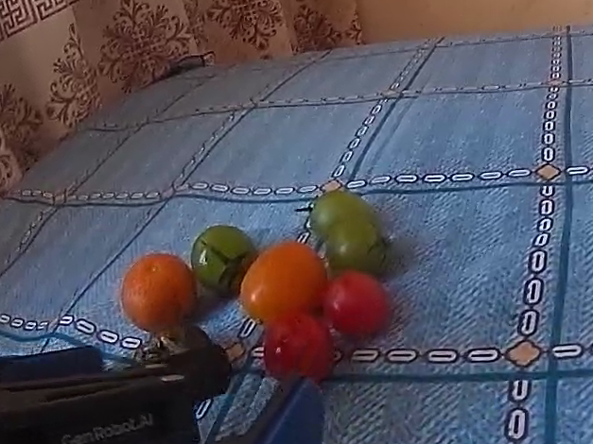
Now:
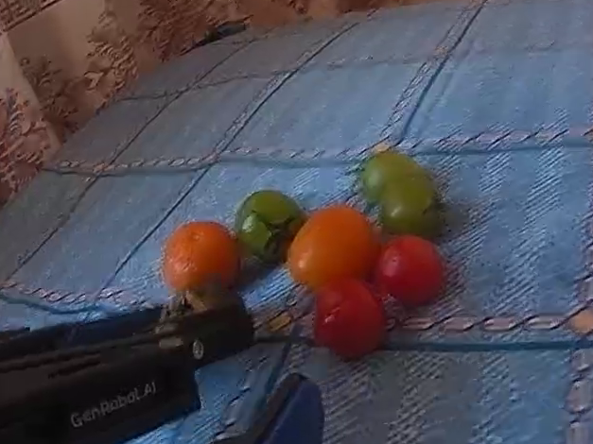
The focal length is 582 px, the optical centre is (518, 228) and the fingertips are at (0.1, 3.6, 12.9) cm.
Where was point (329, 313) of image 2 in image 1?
[278, 345]
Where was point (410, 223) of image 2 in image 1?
[357, 259]
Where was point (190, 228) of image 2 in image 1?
[148, 260]
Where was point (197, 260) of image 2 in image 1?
[154, 291]
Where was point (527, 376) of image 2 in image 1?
[467, 405]
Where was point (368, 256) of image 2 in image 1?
[317, 291]
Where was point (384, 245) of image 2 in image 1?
[332, 280]
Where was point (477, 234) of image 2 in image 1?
[422, 270]
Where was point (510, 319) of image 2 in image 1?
[452, 351]
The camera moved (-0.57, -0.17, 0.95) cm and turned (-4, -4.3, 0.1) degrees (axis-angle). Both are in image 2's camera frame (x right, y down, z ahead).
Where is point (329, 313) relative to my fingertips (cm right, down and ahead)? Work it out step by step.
Match in image 1: (278, 345)
Lens distortion: too large to triangulate
Depth by eye ≈ 20.3 cm
Right of the camera ≈ -6.9 cm
Down from the camera ≈ 3.1 cm
Offset = (right, down, depth) - fingertips = (-6.9, 3.1, 20.3) - (0.1, 3.6, 12.9) = (-7.0, -0.5, 7.4) cm
Is that point where the fingertips would close? no
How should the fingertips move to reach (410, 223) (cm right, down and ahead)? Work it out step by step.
Match in image 1: (357, 259)
Lens distortion: small
Corrected for the turn = (357, 259) rotated by (4, 4.3, -0.1) degrees = (403, 218)
Parallax in x = 403 - 410 = -7 px, too small to triangulate
Depth by eye ≈ 24.4 cm
Right of the camera = (x - centre x) * depth / focal length = (410 - 518) * 24.4 / 582 = -4.5 cm
Down from the camera = (y - centre y) * depth / focal length = (223 - 228) * 24.4 / 582 = -0.2 cm
Offset = (right, down, depth) - fingertips = (-4.5, -0.2, 24.4) - (0.1, 3.6, 12.9) = (-4.6, -3.8, 11.5) cm
Is that point where the fingertips would close? no
